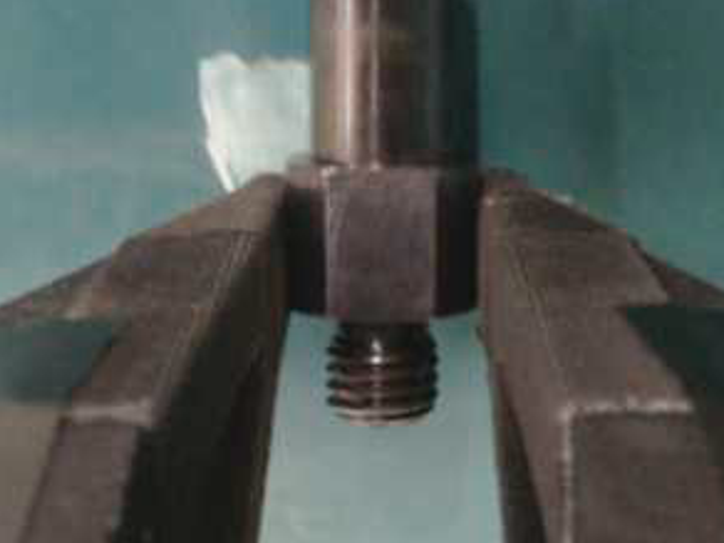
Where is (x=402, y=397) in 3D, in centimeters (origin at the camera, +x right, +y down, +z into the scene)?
(0.4, 1.3, 16.3)

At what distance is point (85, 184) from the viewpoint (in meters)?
0.171

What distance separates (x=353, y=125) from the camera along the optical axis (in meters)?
0.160

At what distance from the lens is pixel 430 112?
0.161 m

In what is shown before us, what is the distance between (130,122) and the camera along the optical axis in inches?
6.68

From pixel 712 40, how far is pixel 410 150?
3.6cm

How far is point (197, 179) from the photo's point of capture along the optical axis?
0.171 metres

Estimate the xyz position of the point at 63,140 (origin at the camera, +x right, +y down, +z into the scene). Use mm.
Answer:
(-31, -14, 170)

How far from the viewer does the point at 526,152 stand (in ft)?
0.561

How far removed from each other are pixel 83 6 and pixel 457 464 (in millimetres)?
64

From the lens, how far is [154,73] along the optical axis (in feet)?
0.554

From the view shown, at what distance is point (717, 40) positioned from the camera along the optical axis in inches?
6.66

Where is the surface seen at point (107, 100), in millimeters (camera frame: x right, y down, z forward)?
(-27, -18, 169)

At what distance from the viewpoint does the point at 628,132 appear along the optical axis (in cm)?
17.2

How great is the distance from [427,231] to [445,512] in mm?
37

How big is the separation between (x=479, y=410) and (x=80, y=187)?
0.049 metres
